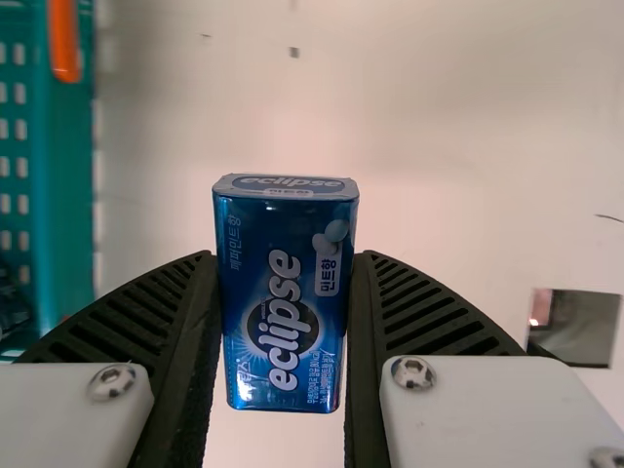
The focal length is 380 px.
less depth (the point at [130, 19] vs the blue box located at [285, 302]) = blue box located at [285, 302]
